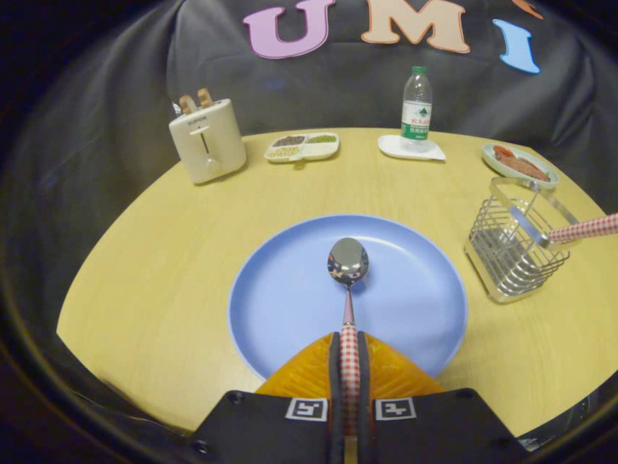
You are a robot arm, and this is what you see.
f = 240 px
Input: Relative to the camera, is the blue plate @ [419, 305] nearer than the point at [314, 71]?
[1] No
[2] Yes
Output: [2] Yes
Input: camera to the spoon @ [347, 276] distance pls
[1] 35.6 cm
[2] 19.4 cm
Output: [2] 19.4 cm
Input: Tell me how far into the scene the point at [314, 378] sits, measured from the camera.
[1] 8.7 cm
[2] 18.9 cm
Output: [1] 8.7 cm
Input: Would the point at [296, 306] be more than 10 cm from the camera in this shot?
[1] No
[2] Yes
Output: [2] Yes
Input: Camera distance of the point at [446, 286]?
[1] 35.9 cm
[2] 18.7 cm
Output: [2] 18.7 cm
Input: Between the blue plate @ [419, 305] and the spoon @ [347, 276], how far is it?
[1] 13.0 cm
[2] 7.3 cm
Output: [2] 7.3 cm
